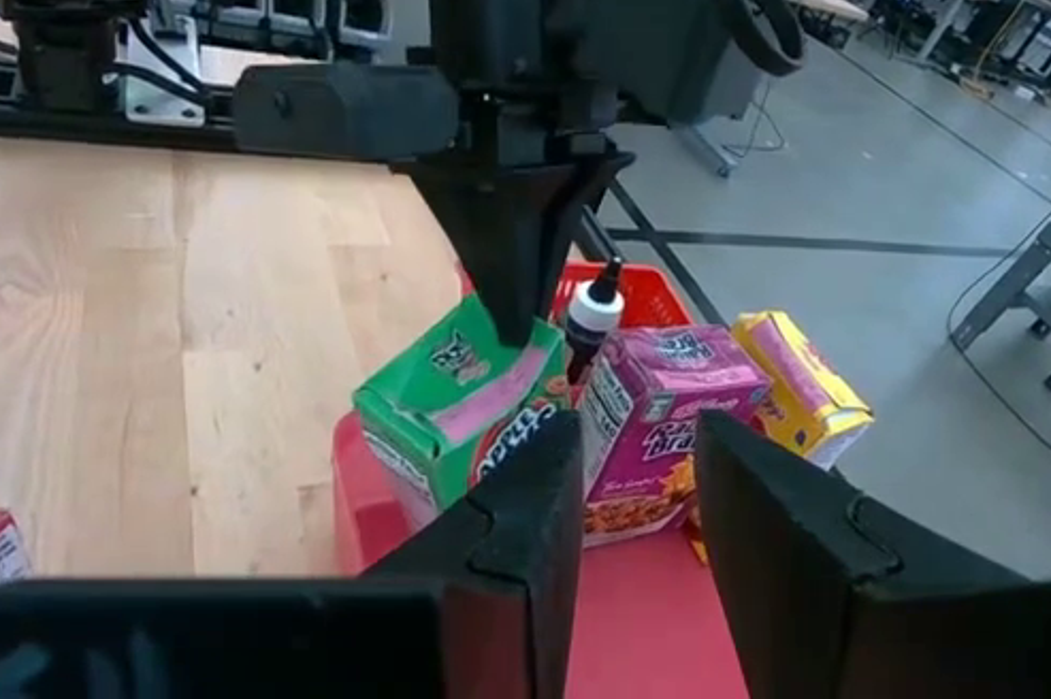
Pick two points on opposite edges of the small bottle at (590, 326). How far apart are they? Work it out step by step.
Real span: about 7.0 cm
Opposite edges: (576, 383), (606, 265)
Span in the image = sqrt((606 - 576)^2 + (383 - 265)^2) = 122 px
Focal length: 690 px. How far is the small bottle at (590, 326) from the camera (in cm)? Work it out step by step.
Distance from the camera = focal length * real span / span in the image = 690 * 7.0 / 122 = 39.6 cm
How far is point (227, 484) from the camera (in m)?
0.331
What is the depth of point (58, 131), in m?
0.473
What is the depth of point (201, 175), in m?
0.498
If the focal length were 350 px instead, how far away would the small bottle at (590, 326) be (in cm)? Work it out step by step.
Distance from the camera = focal length * real span / span in the image = 350 * 7.0 / 122 = 20.1 cm
